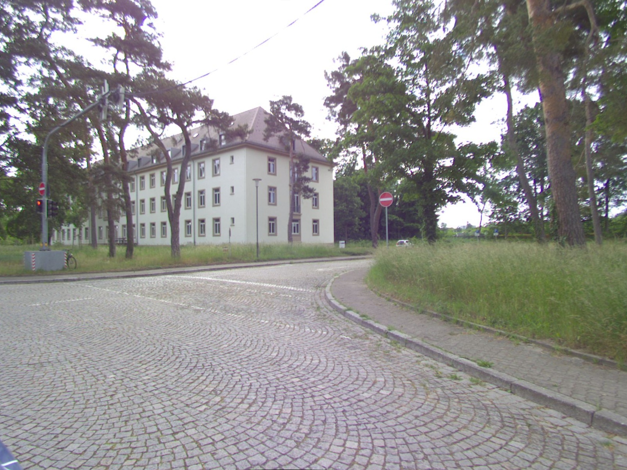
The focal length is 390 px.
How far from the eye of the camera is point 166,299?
33.3ft

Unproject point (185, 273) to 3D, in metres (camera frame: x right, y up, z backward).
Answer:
(-6.32, -1.87, -18.94)

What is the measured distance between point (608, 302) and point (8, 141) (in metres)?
25.4

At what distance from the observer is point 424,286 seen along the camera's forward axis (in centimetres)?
959

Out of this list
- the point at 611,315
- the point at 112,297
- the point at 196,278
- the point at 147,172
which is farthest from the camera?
the point at 147,172

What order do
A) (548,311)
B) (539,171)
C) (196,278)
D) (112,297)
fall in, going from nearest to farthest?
(548,311) → (112,297) → (196,278) → (539,171)

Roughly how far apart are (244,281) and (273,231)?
114 ft

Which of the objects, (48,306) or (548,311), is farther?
(48,306)

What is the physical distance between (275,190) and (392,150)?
28.1m

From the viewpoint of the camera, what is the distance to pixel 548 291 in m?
6.83

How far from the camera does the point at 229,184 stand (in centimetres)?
4445

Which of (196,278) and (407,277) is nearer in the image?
(407,277)

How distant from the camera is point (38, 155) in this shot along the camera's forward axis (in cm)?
1955

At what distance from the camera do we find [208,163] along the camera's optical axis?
46.9 meters

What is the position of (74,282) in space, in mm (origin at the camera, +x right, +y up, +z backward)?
(-9068, -1777, -14284)

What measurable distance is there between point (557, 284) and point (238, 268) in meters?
17.9

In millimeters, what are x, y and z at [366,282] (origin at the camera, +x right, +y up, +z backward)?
(1752, -1536, -13214)

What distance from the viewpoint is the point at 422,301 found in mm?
8328

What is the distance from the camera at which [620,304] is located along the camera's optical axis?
509cm

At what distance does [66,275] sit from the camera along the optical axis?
16990mm

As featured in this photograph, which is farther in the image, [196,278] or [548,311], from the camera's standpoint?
[196,278]

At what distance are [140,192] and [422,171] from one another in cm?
4706

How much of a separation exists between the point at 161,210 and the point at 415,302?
168 ft
